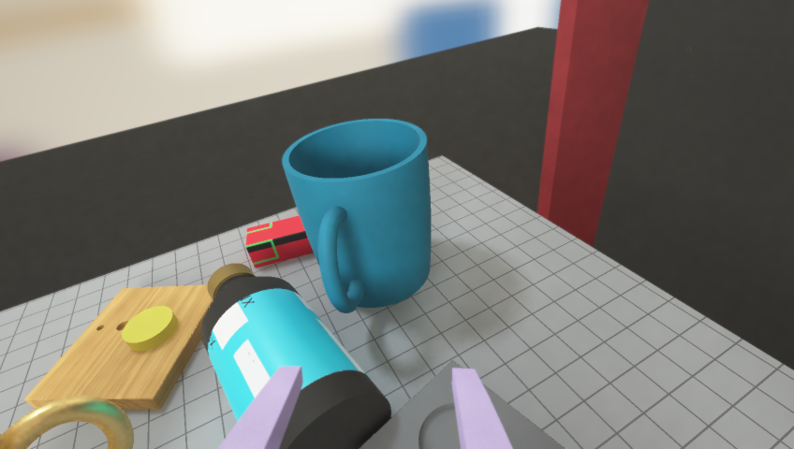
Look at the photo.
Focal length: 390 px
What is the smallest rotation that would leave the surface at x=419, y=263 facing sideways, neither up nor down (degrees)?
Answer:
roughly 5°
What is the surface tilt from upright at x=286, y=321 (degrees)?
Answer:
roughly 69°
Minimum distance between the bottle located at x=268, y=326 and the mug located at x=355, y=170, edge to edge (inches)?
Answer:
roughly 0.4 in
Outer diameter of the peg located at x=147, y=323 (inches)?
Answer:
roughly 1.2 in
